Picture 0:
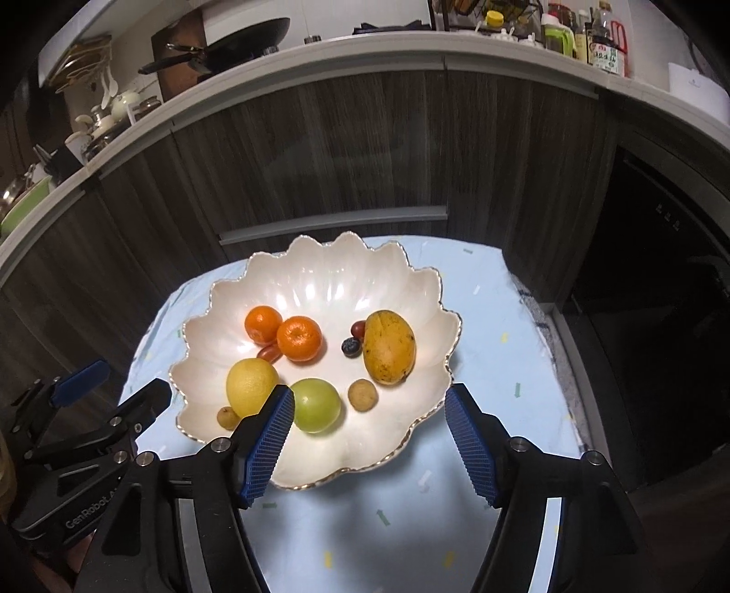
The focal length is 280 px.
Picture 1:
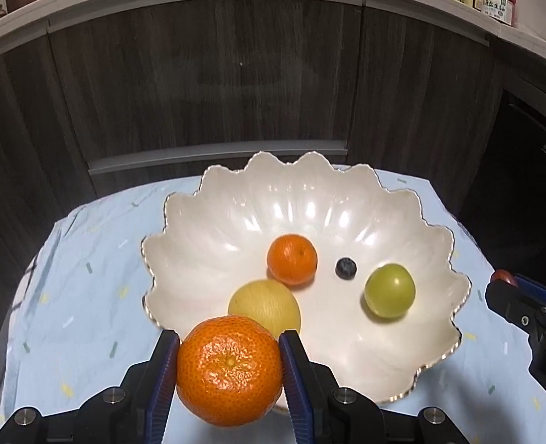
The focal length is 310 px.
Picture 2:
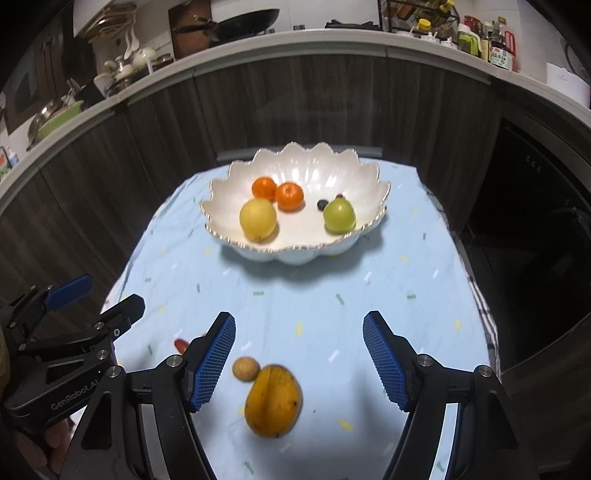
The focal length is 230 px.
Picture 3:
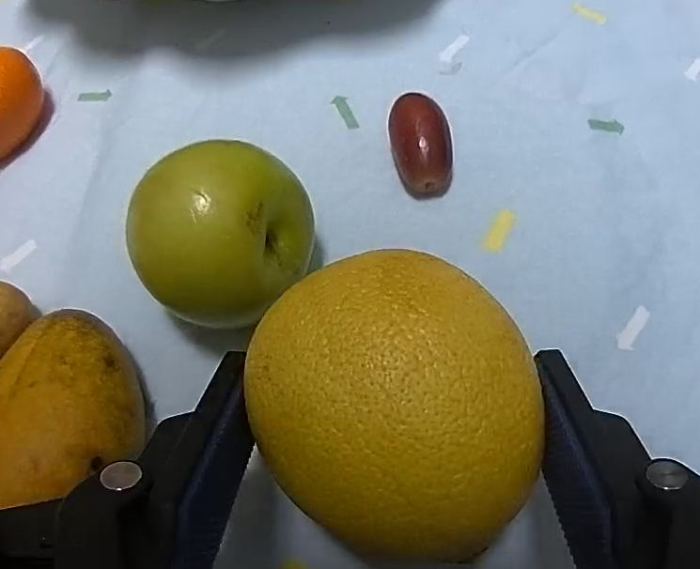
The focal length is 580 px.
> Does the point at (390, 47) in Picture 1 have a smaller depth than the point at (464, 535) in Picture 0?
no
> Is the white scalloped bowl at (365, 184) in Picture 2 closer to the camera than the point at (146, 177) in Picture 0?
yes
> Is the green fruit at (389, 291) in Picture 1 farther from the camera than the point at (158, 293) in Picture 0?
no
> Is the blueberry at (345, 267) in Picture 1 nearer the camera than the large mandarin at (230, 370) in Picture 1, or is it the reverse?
the large mandarin
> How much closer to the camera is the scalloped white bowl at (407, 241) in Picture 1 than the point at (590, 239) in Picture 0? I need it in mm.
232 millimeters
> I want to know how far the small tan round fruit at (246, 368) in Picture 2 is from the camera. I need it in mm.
~199 millimeters
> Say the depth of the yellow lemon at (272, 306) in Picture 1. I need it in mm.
~209 millimeters
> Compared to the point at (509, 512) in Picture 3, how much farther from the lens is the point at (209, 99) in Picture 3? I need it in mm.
~105 millimeters
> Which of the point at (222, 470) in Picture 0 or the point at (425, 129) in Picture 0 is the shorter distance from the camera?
the point at (222, 470) in Picture 0
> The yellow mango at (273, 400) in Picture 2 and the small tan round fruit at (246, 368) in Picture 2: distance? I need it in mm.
~46 millimeters
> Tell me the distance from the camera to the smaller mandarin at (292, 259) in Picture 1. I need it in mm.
~265 millimeters
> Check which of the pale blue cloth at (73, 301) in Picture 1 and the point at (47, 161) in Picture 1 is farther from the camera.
the point at (47, 161) in Picture 1
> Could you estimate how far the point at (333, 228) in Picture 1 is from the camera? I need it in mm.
~338 millimeters
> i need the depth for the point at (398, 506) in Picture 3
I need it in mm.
~85 millimeters
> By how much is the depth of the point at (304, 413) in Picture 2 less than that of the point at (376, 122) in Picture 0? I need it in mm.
257 millimeters
